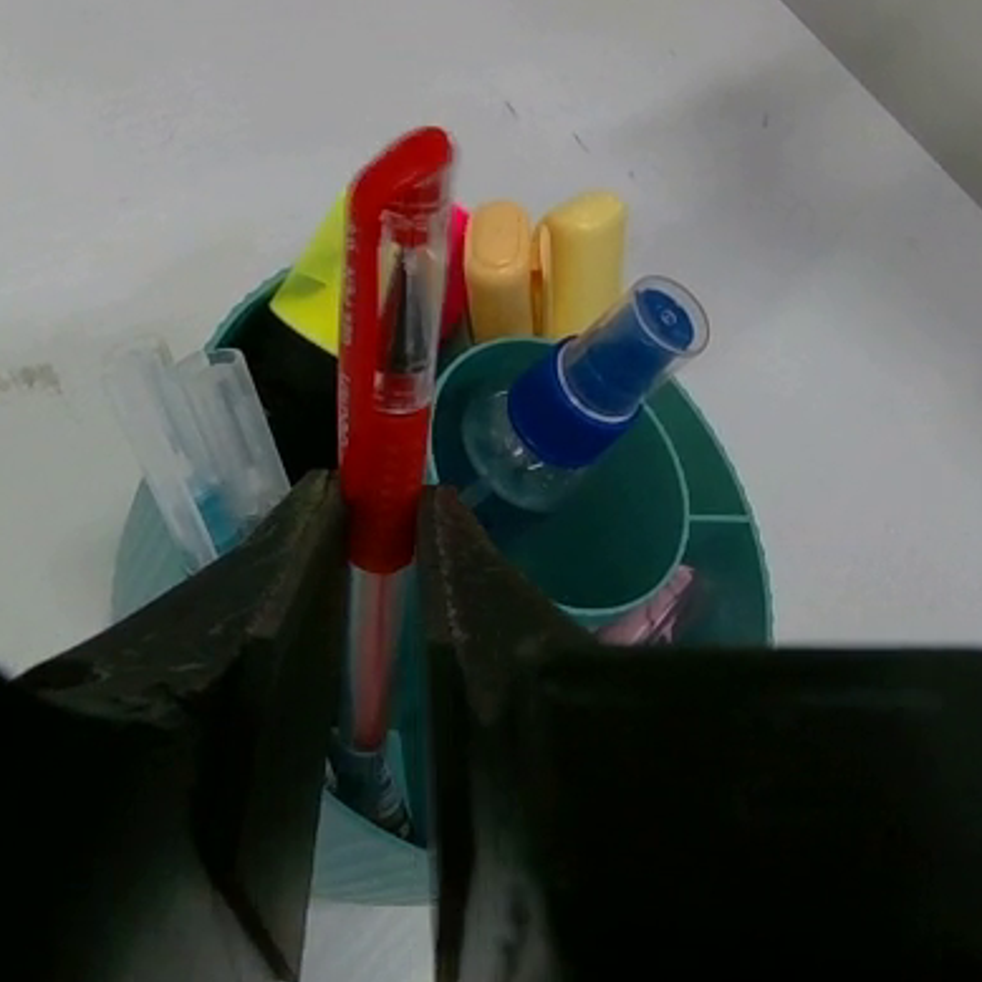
> The distance from the gripper fingertips to the blue-capped bottle is what?
5.8cm
> How far must I push the gripper forward so the fingertips line up with the red pen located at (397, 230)?
0.7cm
> My fingers vs the red pen: how far apart, left to right?
right by 0.4cm
